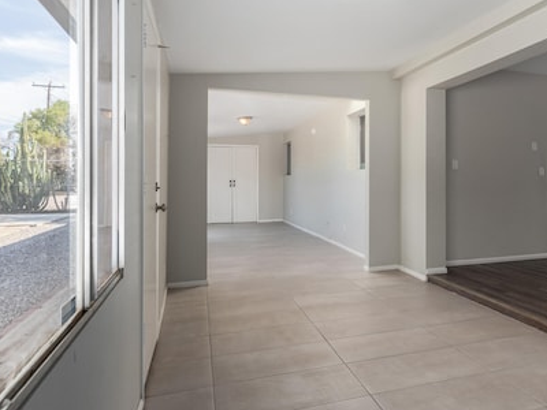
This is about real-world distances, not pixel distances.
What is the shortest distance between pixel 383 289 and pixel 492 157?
2208mm

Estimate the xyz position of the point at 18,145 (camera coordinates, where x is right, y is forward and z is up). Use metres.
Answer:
(-0.47, 0.87, 0.11)

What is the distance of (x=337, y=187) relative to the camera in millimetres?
6925

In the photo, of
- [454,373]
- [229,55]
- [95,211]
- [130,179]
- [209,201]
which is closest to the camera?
[95,211]

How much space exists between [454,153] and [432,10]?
2.15m

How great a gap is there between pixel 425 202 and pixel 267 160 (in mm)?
6479

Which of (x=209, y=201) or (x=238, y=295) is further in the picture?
(x=209, y=201)

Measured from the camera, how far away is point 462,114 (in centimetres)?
470

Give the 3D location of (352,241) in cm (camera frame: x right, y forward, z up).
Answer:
(120, 626, -54)

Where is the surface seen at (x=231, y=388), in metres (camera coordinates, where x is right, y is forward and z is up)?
(-0.20, 2.37, -0.97)

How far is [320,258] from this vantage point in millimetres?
5790

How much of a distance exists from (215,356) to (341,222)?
4.22 m

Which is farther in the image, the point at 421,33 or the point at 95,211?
the point at 421,33

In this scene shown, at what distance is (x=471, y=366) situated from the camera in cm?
242

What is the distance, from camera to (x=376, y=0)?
2.86m

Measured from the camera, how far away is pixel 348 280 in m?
4.54

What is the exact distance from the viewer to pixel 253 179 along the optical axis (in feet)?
34.9

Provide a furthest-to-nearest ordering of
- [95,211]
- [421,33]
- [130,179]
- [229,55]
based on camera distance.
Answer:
[229,55], [421,33], [130,179], [95,211]

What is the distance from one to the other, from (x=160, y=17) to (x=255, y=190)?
7437mm

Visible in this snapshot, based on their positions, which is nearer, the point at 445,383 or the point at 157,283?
the point at 445,383

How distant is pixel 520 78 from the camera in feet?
15.8

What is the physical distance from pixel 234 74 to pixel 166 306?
2.51 m

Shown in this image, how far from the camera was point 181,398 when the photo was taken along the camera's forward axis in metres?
2.32
